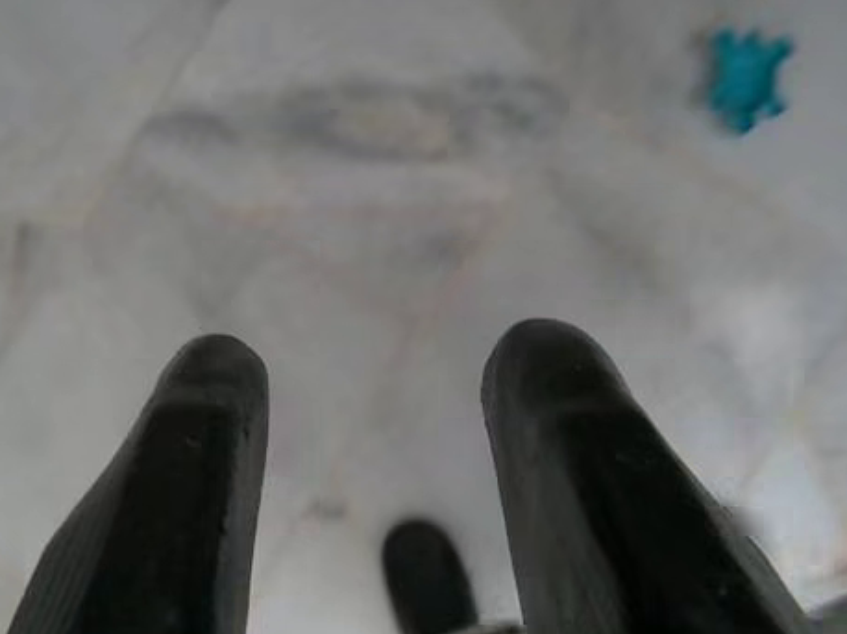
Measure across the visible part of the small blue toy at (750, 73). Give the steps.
Physical size ≈ 8.9 cm
Edges: (747, 132), (753, 31)
Size in the image = √((753 − 747)² + (132 − 31)²) = 101 px
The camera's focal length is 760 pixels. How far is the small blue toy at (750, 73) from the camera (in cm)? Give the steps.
Distance from the camera = focal length × physical size / size in the image = 760 × 8.9 / 101 = 67.0 cm
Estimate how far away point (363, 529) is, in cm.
65.0
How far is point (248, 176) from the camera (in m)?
0.68
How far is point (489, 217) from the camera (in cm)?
66.4
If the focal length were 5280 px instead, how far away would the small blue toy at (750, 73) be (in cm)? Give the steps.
Distance from the camera = focal length × physical size / size in the image = 5280 × 8.9 / 101 = 465.3 cm
